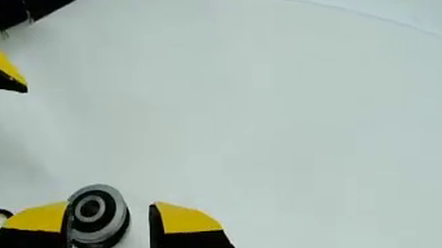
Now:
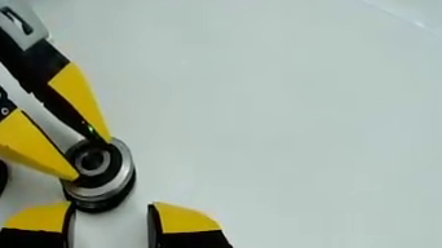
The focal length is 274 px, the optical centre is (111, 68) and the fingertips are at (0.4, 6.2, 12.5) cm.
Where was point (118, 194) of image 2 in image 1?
[115, 235]
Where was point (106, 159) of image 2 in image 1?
[102, 206]
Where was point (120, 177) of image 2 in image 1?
[116, 219]
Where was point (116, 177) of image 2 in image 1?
[112, 220]
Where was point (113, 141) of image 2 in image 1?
[107, 189]
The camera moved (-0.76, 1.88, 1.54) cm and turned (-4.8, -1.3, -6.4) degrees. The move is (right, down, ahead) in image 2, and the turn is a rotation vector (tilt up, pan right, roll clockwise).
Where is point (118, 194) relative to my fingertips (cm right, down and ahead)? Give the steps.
Match in image 1: (115, 235)
Lens distortion: too large to triangulate
Estimated depth ≈ 12.9 cm
Right of the camera ≈ 0.4 cm
Down from the camera ≈ 6.4 cm
From the fingertips = (right, down, depth) - fingertips = (0.4, 6.4, 12.9) - (0.4, 6.2, 12.5) = (0.0, 0.2, 0.4) cm
Is that point where the fingertips would close? yes
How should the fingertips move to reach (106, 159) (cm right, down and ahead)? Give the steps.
Match in image 1: (102, 206)
Lens distortion: too large to triangulate
Estimated depth ≈ 13.8 cm
Right of the camera ≈ -0.3 cm
Down from the camera ≈ 4.8 cm
From the fingertips = (right, down, depth) - fingertips = (-0.3, 4.8, 13.8) - (0.4, 6.2, 12.5) = (-0.7, -1.4, 1.3) cm
Is that point where the fingertips would close? maybe
